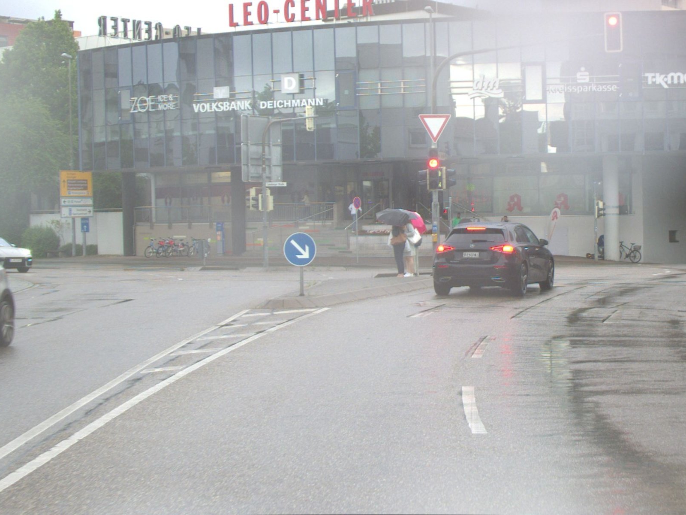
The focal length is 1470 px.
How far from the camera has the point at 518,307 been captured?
994 inches

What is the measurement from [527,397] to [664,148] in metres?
62.0

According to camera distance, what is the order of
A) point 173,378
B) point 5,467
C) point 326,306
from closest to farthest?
point 5,467 → point 173,378 → point 326,306

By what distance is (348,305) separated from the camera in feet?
84.5

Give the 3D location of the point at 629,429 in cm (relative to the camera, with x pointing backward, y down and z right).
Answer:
(-1094, 127, 214)

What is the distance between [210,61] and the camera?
25.7 m

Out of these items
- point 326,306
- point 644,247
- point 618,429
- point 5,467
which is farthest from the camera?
point 644,247

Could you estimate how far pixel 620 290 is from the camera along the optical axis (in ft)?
98.5

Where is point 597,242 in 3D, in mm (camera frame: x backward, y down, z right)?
(-78197, -790, 13570)

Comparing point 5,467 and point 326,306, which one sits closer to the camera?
point 5,467

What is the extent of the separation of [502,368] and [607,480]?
6.74 metres

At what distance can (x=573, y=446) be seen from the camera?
411 inches

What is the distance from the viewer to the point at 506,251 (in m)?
28.0

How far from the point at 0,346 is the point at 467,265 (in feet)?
39.0

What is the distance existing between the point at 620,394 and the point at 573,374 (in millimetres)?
1777

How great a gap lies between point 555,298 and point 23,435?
17.9 metres

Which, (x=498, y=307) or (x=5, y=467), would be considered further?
(x=498, y=307)

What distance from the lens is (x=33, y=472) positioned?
9059 mm

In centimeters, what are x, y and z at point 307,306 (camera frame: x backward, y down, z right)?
(-2465, 82, -59)

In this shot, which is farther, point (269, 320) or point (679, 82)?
point (679, 82)

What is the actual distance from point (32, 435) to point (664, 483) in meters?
4.61

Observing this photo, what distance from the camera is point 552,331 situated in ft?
67.4

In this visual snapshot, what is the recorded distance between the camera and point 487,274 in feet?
92.8
